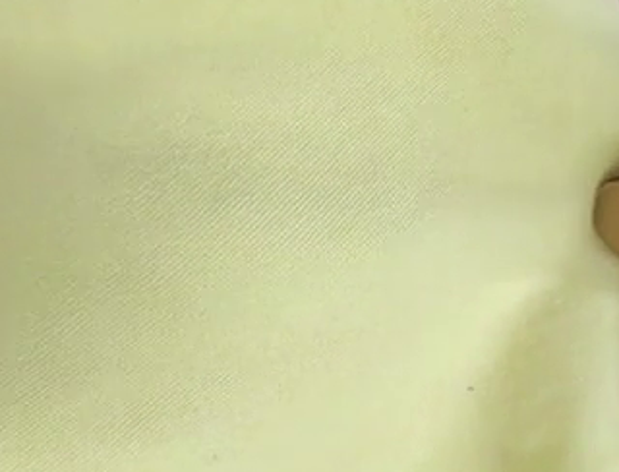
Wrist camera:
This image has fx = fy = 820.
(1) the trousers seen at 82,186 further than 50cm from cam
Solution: nope
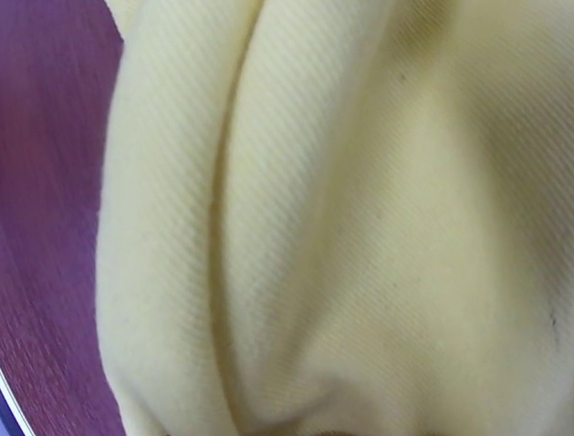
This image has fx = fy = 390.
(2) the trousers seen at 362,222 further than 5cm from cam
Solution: yep
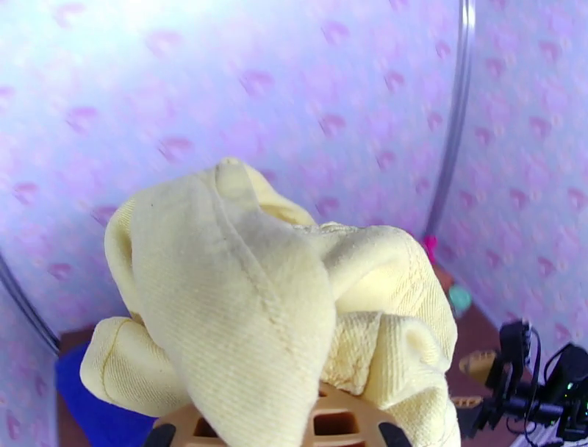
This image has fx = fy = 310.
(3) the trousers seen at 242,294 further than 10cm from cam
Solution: nope
